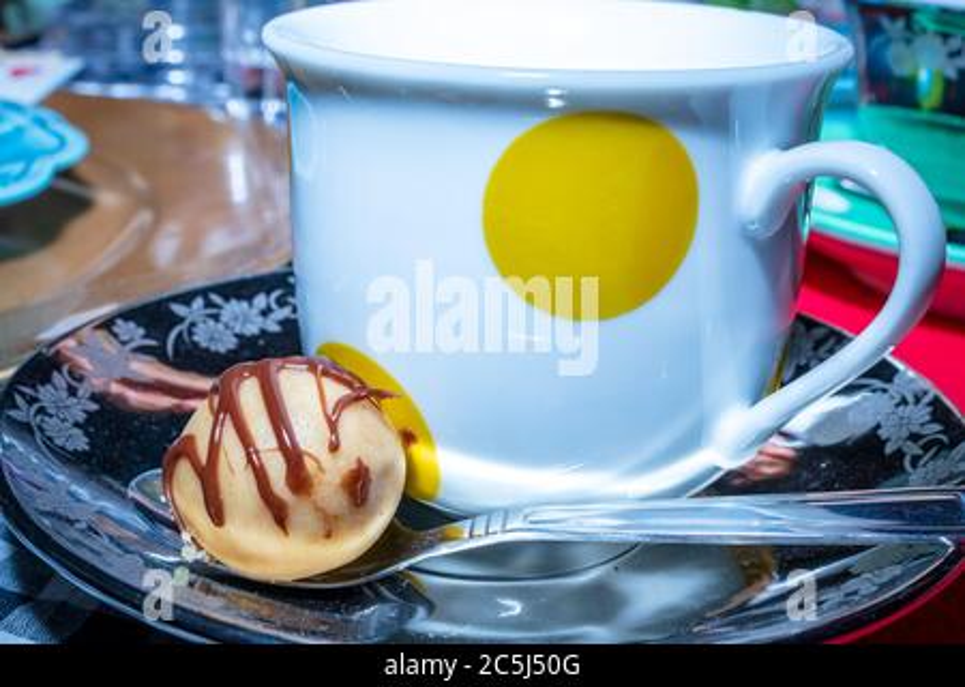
What's the camera's distance to the chocolate-drizzled pastry, in centimeters? Number only. 25.2
What's the camera's distance to the teacup handle seen at (903, 297), in centimeters? Number only. 25.2
What's the camera's distance to the spot at (41, 396), in centimeters? Number only. 28.9
What's the camera's distance to the spot at (161, 396), in centimeters? Number only. 30.6
